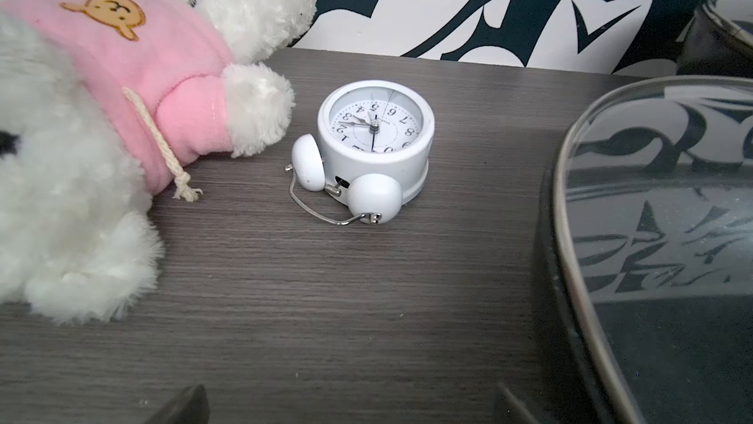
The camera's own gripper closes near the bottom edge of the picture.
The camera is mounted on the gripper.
| gripper advance to level with the white alarm clock (mm) | 119 |
| lateral and vertical gripper move to the white alarm clock (mm; positive means right and up) | [16, 42] |
